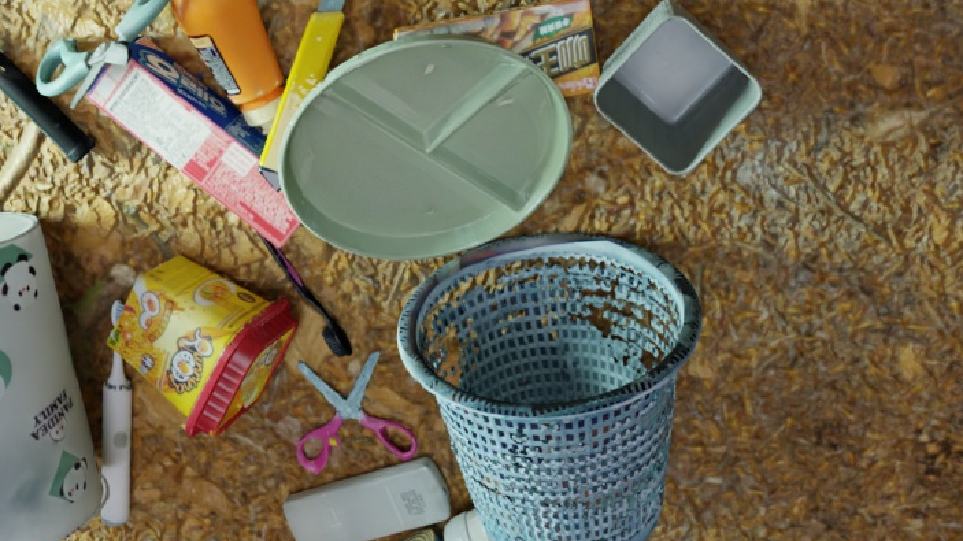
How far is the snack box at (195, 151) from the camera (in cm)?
104.4
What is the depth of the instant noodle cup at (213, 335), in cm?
106.9
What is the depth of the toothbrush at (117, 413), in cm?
114.6
